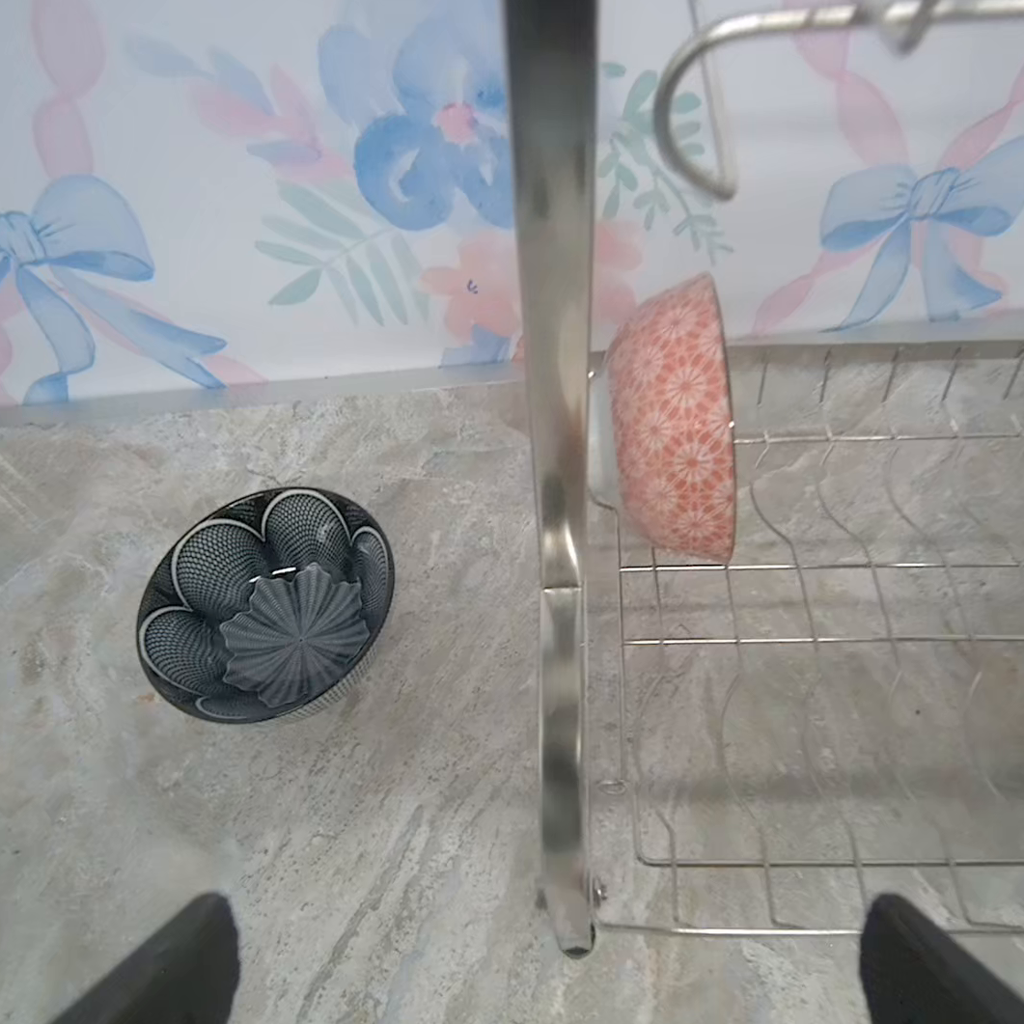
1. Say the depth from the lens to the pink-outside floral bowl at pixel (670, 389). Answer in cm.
approximately 24.0 cm
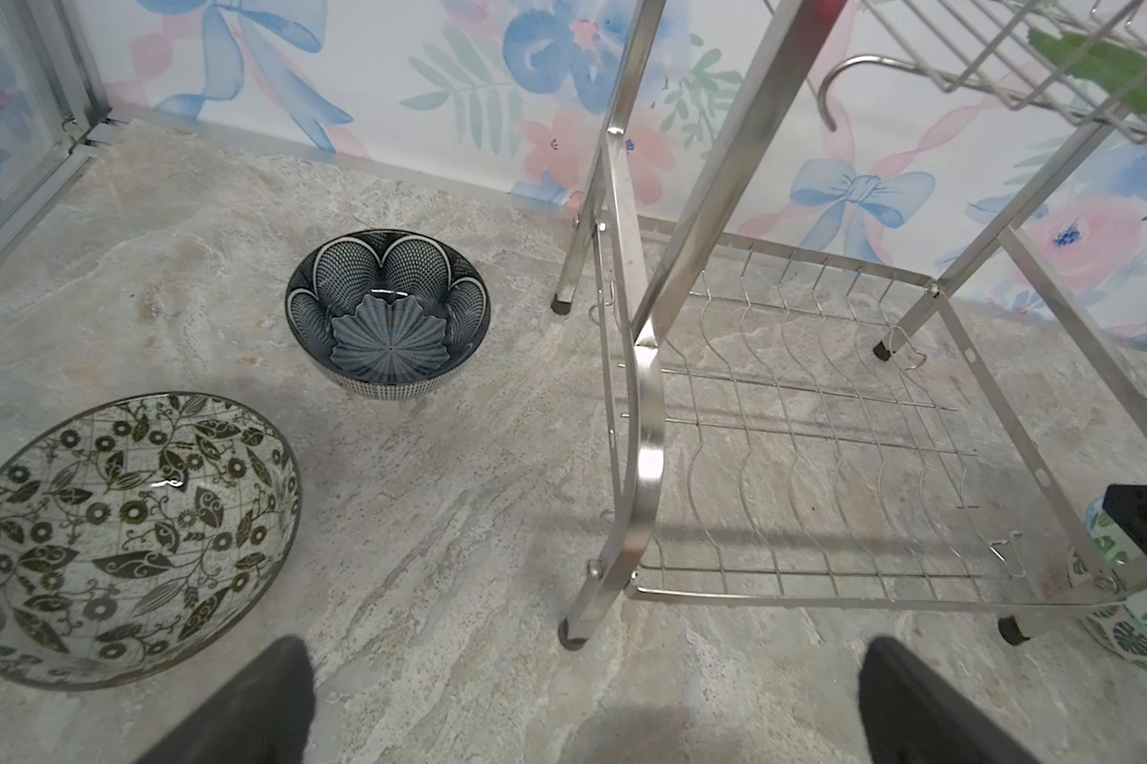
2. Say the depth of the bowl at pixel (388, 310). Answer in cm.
approximately 38.5 cm
